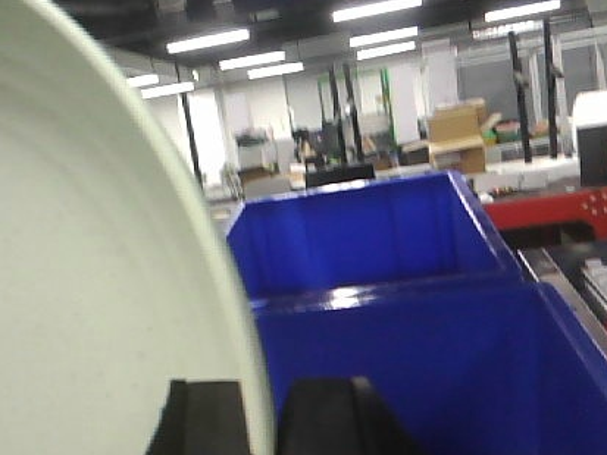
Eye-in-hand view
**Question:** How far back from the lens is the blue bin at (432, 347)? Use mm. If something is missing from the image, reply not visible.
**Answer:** 665 millimetres

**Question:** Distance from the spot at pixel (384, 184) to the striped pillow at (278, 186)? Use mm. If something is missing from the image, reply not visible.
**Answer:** not visible

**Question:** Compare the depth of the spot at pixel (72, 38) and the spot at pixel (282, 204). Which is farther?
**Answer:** the spot at pixel (282, 204)

